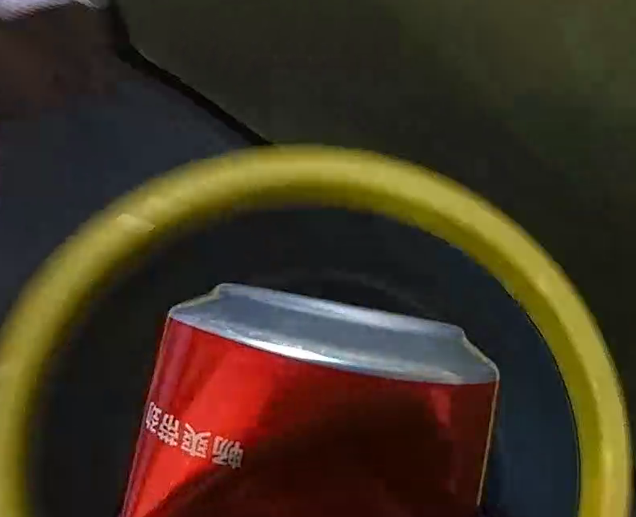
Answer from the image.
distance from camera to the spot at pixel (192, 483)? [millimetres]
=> 70mm
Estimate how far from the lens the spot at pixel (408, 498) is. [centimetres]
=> 7.4cm
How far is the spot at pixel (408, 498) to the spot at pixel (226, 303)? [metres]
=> 0.046m
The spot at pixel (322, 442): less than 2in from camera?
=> no
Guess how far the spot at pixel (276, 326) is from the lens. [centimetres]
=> 8.1cm
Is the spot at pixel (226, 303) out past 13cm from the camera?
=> no
